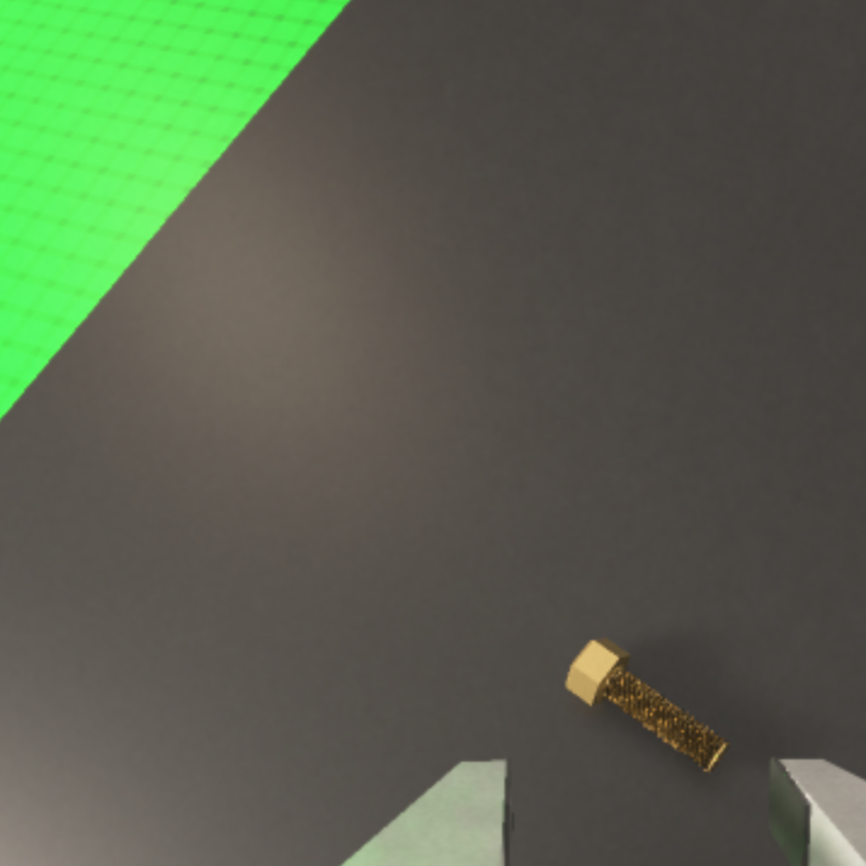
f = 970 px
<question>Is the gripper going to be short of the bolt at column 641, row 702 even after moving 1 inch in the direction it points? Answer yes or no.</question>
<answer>yes</answer>
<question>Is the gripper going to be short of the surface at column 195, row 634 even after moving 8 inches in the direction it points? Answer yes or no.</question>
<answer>no</answer>
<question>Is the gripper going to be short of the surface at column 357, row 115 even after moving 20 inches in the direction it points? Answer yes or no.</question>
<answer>no</answer>
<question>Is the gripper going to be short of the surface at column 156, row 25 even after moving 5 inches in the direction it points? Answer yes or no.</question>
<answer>yes</answer>
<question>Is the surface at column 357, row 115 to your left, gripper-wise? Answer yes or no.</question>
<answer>yes</answer>
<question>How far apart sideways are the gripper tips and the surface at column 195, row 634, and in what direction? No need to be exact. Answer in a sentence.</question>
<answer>The lateral move that lines the hand up with the surface at column 195, row 634 is 10 centimeters to the left.</answer>
